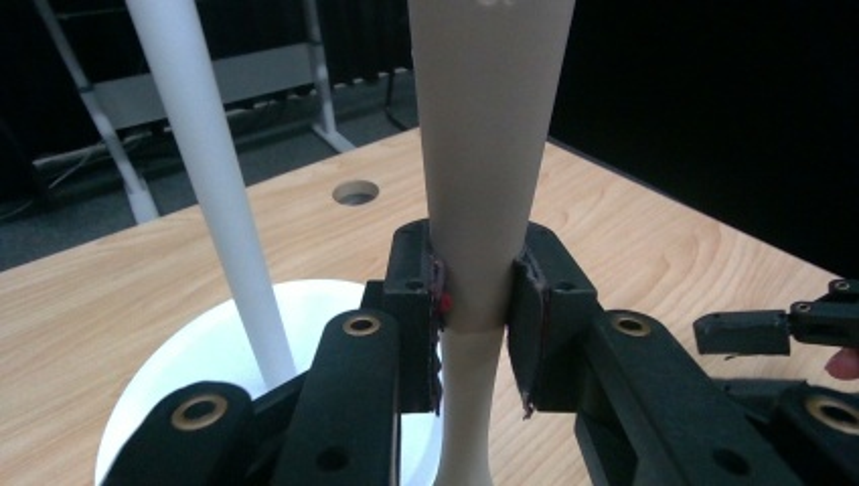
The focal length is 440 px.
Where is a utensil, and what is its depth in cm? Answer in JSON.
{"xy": [487, 152], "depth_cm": 6.9}
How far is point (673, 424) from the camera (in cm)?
5.2
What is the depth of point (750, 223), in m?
1.251
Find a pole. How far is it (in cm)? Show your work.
Location: (207, 183)
Edge pixels: (195, 195), (243, 178)
Size in the image = √((243 − 195)² + (195 − 178)²) = 51 px
True size ≈ 2.0 cm
Distance from the camera = focal length × true size / size in the image = 440 × 2.0 / 51 = 17.3 cm
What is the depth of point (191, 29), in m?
0.148
